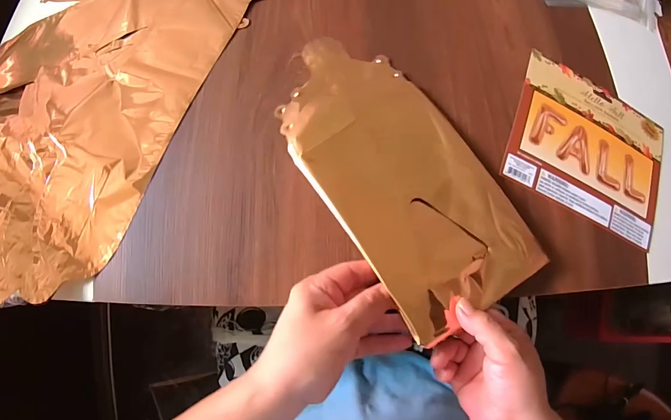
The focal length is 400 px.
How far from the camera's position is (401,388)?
15.62 inches

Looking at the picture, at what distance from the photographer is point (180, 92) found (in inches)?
14.48

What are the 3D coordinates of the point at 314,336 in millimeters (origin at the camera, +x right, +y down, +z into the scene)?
(-14, 81, 245)

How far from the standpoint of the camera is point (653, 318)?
1.694 feet

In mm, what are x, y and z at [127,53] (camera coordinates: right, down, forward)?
(-238, -182, 383)

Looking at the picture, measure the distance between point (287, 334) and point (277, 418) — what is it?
60 mm

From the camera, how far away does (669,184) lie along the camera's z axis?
1.103 ft

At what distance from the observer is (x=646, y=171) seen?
33.9 centimetres

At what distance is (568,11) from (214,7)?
421 millimetres

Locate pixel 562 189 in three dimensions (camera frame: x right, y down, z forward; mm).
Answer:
(216, -23, 336)

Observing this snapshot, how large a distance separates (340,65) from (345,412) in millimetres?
341

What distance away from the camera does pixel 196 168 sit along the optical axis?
34.8 cm

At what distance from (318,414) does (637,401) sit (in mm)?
708

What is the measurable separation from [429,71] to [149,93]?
283 millimetres

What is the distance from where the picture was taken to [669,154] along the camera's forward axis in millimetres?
343

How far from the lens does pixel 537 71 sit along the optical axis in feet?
1.195

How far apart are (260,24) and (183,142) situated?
0.149m

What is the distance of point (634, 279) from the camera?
313mm
